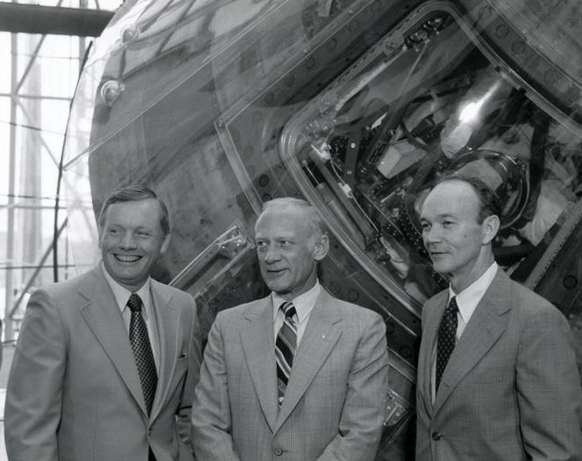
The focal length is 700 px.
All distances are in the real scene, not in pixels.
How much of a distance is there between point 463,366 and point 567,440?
0.94 ft

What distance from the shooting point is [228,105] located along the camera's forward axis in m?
2.00

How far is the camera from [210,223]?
2006 mm

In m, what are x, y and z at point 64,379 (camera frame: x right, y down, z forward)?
(-0.57, 0.37, 1.75)

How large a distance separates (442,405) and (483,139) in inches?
28.3

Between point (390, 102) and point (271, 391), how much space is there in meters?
0.85

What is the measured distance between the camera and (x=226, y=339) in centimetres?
183

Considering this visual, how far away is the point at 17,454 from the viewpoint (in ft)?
5.49

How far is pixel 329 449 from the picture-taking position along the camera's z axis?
5.62 ft

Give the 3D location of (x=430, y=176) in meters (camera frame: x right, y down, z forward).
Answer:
(0.39, -0.15, 1.93)

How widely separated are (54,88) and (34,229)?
1705 millimetres

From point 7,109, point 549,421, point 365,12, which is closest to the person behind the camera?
point 549,421

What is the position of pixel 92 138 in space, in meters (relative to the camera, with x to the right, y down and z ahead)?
(-0.65, -0.30, 2.28)

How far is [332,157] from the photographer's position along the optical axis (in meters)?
1.97

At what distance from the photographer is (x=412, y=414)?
1.95 m

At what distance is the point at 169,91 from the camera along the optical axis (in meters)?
2.07

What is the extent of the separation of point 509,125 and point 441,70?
0.24 meters

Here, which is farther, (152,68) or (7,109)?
(7,109)

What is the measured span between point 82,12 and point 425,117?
3.49 m

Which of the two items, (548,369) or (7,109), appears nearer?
(548,369)

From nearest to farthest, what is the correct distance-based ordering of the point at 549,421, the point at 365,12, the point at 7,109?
the point at 549,421
the point at 365,12
the point at 7,109

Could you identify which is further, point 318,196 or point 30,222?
point 30,222

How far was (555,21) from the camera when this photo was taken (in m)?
1.85
